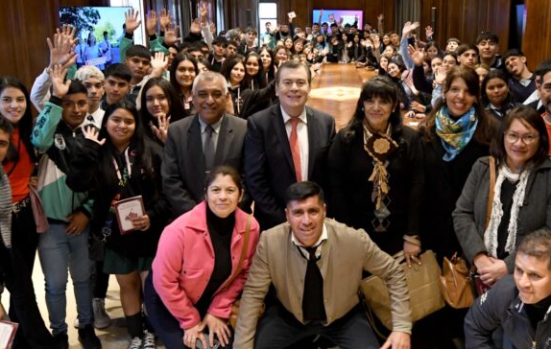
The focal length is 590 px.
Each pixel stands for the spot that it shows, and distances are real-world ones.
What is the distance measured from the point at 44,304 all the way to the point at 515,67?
12.8ft

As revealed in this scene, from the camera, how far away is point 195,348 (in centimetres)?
283

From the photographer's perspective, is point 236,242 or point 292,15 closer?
point 236,242

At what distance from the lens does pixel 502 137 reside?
8.50 feet

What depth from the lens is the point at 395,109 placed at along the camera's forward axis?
293 cm

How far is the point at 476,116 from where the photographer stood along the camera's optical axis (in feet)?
9.93

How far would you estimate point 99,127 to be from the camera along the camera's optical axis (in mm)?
3320

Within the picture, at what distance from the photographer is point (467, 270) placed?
2782 millimetres

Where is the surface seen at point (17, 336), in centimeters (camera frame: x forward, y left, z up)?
(319, 133, -84)

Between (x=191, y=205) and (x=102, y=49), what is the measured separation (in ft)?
15.5

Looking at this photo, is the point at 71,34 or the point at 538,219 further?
the point at 71,34

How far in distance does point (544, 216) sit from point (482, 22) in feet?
36.9

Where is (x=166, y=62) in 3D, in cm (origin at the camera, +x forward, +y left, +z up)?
(516, 93, 96)

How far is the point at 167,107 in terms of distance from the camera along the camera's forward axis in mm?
3462

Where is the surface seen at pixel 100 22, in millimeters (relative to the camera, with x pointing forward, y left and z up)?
(7365, 2122, 1858)

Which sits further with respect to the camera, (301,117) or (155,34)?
(155,34)

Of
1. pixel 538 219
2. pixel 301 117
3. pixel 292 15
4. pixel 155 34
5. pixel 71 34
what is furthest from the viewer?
pixel 292 15

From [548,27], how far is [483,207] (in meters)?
7.53

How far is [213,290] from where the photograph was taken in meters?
2.89

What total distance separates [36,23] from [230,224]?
189 inches

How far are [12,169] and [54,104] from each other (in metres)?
0.38

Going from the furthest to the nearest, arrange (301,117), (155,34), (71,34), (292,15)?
(292,15), (155,34), (71,34), (301,117)

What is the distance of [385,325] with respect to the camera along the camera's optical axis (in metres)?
2.89
